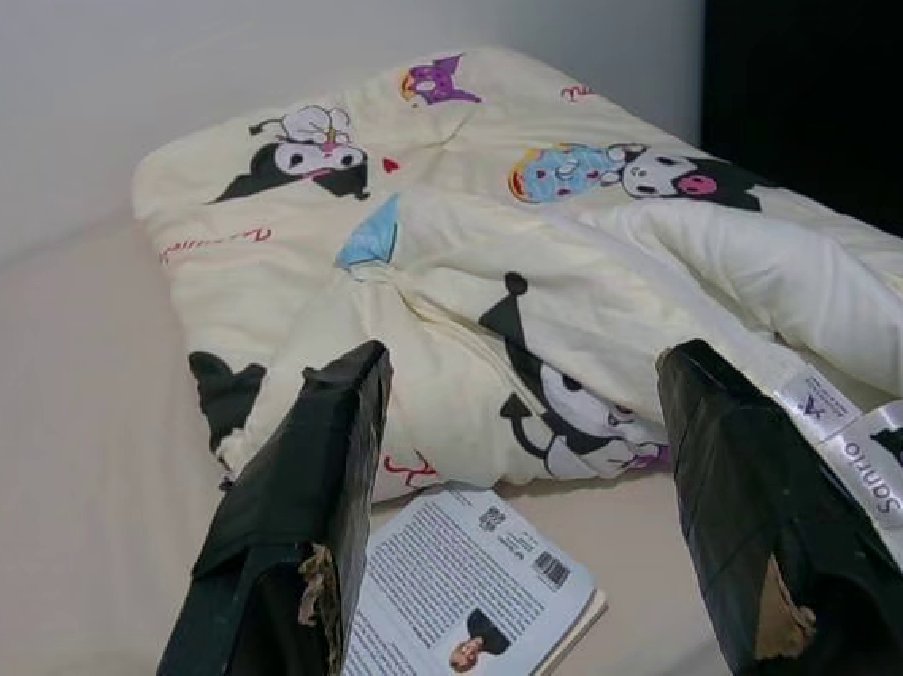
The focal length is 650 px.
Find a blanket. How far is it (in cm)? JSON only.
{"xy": [465, 211], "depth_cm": 50.0}
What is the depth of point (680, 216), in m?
0.463
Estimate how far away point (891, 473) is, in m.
0.369
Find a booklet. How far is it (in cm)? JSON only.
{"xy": [468, 592], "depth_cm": 39.8}
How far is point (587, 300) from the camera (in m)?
0.418
